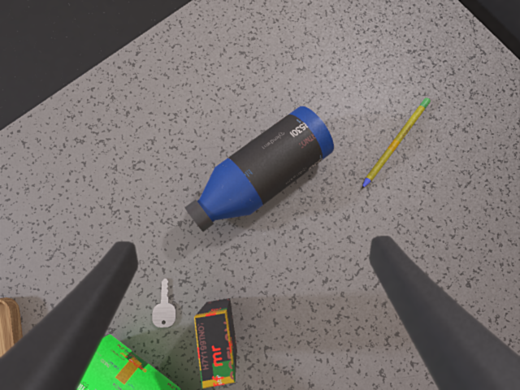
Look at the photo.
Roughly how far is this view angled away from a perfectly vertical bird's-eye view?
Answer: roughly 11 deg
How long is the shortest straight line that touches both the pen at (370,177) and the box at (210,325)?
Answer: roughly 0.18 metres
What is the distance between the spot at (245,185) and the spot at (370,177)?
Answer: roughly 0.15 metres
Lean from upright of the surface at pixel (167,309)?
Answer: roughly 90 deg
